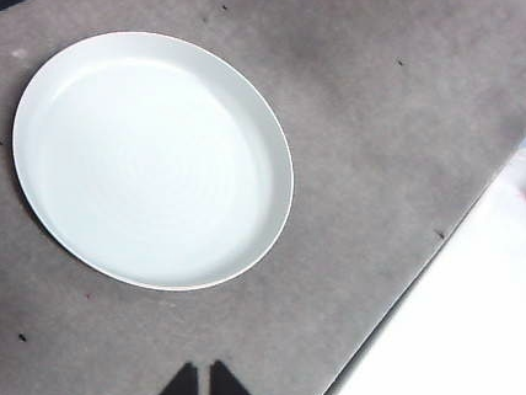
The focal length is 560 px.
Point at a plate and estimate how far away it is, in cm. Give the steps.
Position in the image: (153, 158)
Edges: (50, 58), (254, 263)
Apparent size = √((254 - 50)² + (263 - 58)²) = 289 px
True size ≈ 18.6 cm
Depth = focal length × true size / apparent size = 560 × 18.6 / 289 = 36.0 cm
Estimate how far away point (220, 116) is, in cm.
40.5
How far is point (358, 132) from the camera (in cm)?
45.1
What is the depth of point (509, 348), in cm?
42.3
